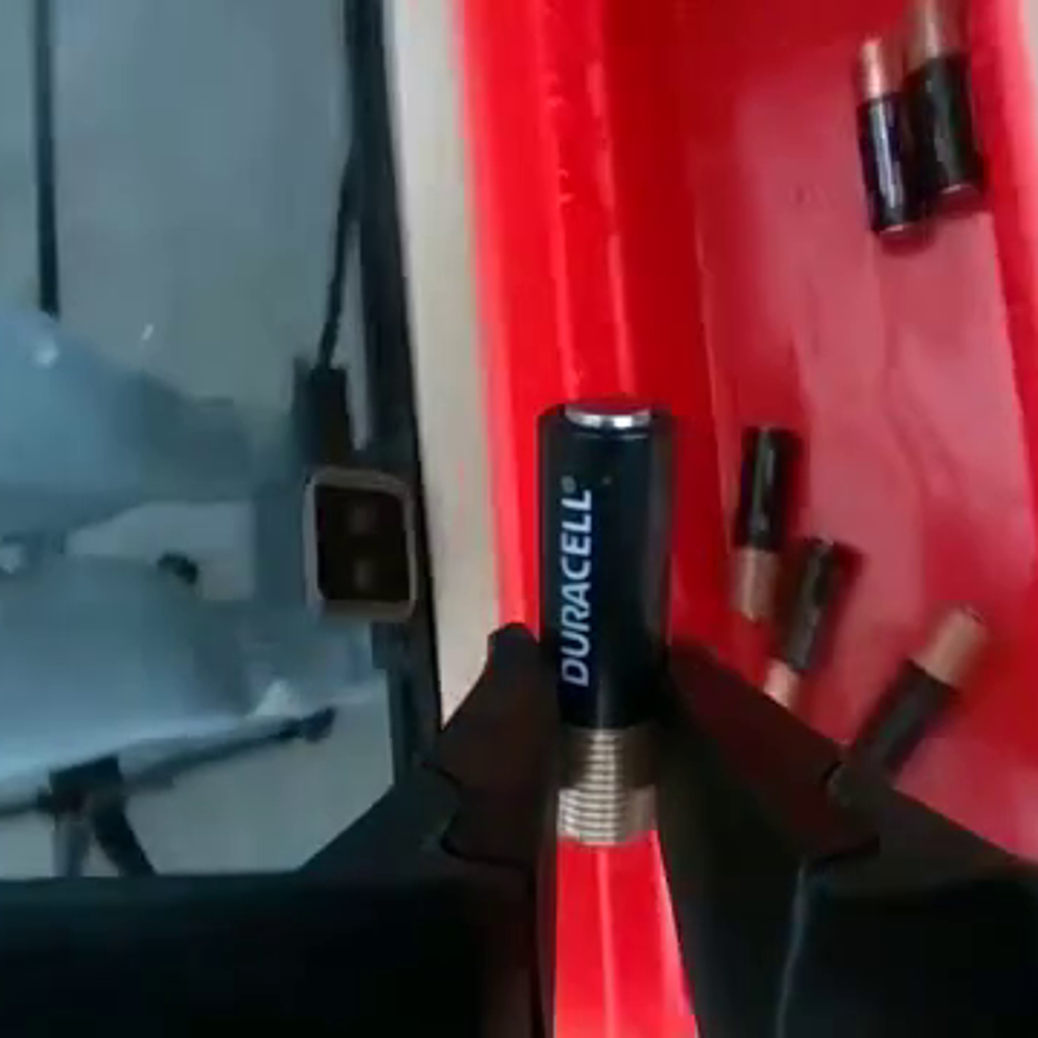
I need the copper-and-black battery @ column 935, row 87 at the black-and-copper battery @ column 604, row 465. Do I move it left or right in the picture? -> left
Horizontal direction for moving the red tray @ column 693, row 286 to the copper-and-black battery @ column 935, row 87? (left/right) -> right
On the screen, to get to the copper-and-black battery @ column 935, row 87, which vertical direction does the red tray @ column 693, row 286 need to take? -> up
